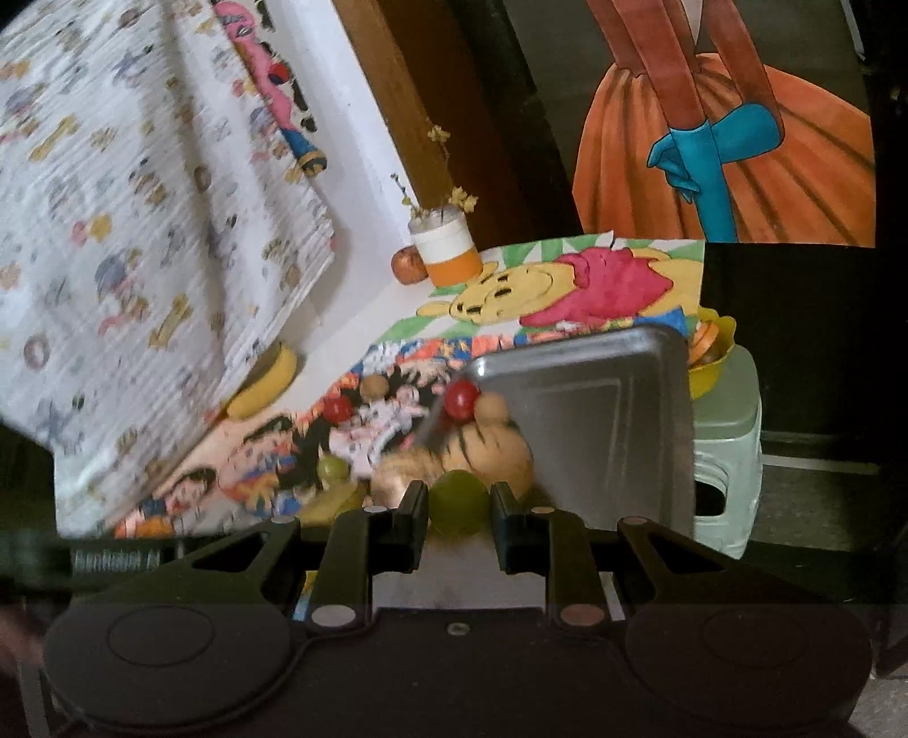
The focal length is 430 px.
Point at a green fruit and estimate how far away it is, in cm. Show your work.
Pixel: (458, 498)
Edges: (459, 470), (459, 536)
Size in the image = 536 − 470 = 66 px
Physical size ≈ 2.3 cm
Depth = focal length × physical size ÷ size in the image = 430 × 2.3 ÷ 66 = 15.0 cm
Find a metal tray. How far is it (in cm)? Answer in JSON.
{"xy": [600, 408], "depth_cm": 28.4}
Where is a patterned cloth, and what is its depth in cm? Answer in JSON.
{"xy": [165, 234], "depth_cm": 37.8}
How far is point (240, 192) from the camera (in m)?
0.46
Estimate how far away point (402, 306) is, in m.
0.61
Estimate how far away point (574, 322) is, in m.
0.39
